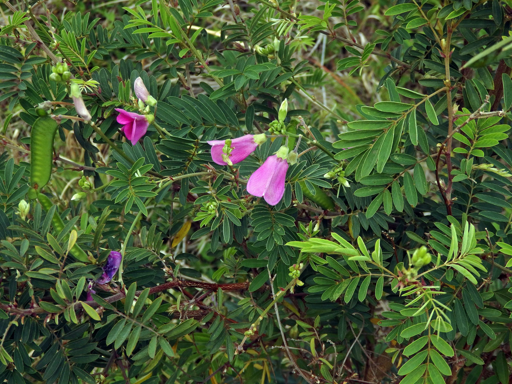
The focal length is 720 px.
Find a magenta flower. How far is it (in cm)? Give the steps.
Pixel: (270, 177)
Edges: (260, 196), (284, 146)
Apparent size = √((284 - 260)² + (196 - 146)²) = 55 px
Physical size ≈ 3.1 cm
Distance = focal length × physical size / apparent size = 720 × 3.1 / 55 = 40.6 cm
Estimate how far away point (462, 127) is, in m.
0.419
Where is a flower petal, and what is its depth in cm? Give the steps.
Pixel: (277, 183)
Edges: (270, 205), (284, 159)
Apparent size = √((284 - 270)² + (205 - 159)²) = 48 px
Physical size ≈ 2.7 cm
Distance = focal length × physical size / apparent size = 720 × 2.7 / 48 = 40.5 cm
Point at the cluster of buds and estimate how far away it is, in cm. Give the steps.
Pixel: (280, 120)
Edges: (276, 133), (286, 99)
Apparent size = √((286 - 276)² + (133 - 99)²) = 35 px
Physical size ≈ 2.0 cm
Distance = focal length × physical size / apparent size = 720 × 2.0 / 35 = 41.1 cm
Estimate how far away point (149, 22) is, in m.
0.444
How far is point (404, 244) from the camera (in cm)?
46.7
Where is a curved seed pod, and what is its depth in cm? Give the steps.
Pixel: (41, 151)
Edges: (38, 190), (45, 116)
Apparent size = √((45 - 38)² + (190 - 116)²) = 74 px
Physical size ≈ 4.2 cm
Distance = focal length × physical size / apparent size = 720 × 4.2 / 74 = 40.9 cm
